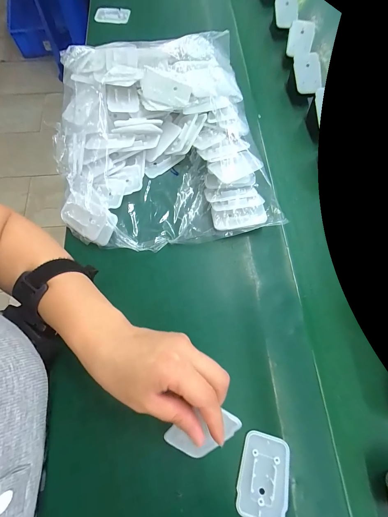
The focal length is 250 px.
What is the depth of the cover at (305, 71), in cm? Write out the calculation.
Edges: (305, 53), (310, 94)
True size ≈ 6.6 cm
Apparent size = √((310 - 305)² + (94 - 53)²) = 41 px
Distance from the camera = focal length · true size / apparent size = 250 · 6.6 / 41 = 40.2 cm
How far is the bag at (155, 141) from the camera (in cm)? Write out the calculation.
Edges: (61, 219), (285, 219)
True size ≈ 31.2 cm
Apparent size = 285 - 61 = 224 px
Distance from the camera = focal length · true size / apparent size = 250 · 31.2 / 224 = 34.8 cm
